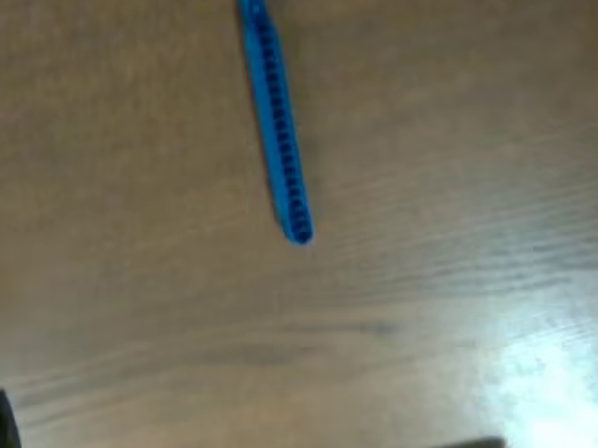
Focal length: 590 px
Depth-wise, of the point at (152, 2) and the point at (24, 375), the nearer is the point at (152, 2).
The distance of the point at (24, 375) from the point at (20, 335) is about 2.0 centimeters.
The point at (512, 337) appears at a camera distance of 26.1 centimeters.
From the viewpoint of this photo, the point at (204, 429) is 27.3 centimeters away.
The actual distance between the point at (404, 191) and the point at (564, 240) is close to 7.3 centimeters.
Straight-line distance, the point at (204, 429) to the point at (512, 337): 14.6 centimeters.
